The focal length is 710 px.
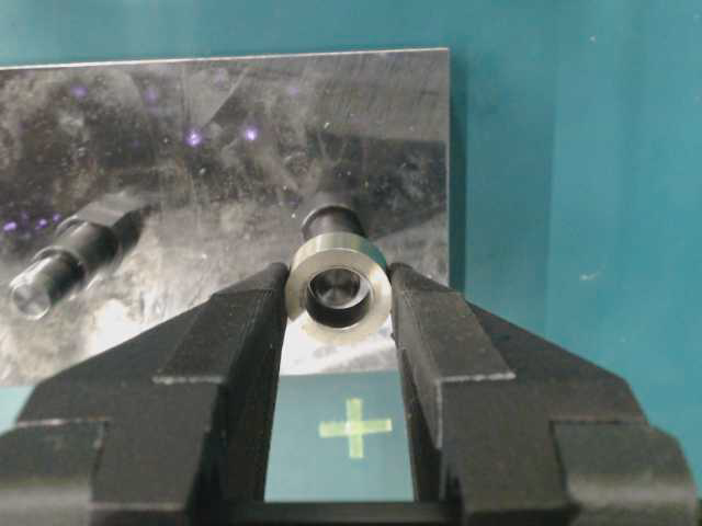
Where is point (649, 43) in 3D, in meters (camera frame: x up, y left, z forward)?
(0.072, -0.095, 0.223)

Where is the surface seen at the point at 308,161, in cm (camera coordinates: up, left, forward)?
(3.2, 1.1, 20.6)

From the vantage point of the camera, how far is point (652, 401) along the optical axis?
0.268 metres

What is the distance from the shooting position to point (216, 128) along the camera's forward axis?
20.3 centimetres

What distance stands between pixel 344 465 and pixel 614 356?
0.108 m

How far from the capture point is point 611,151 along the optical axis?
0.767 feet

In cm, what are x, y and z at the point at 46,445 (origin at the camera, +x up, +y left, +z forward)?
(-1.9, 3.2, 7.7)

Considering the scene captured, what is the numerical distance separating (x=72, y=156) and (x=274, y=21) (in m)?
0.073

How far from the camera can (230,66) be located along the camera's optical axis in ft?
0.647

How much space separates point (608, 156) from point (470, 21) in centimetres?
6.4

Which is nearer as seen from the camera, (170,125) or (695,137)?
(170,125)

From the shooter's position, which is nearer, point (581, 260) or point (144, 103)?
point (144, 103)

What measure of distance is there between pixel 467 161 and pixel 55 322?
5.54 inches

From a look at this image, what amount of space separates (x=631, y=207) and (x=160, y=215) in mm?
154

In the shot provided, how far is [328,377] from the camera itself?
26.0 cm

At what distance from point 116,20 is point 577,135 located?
14.9cm

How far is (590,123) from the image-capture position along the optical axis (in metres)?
0.231

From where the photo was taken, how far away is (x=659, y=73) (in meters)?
0.226

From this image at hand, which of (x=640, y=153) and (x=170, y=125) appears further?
(x=640, y=153)

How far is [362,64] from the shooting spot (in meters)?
0.198

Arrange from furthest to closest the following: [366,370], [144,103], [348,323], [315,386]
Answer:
[315,386] → [366,370] → [144,103] → [348,323]

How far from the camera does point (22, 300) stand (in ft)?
0.531

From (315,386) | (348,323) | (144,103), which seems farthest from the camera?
(315,386)
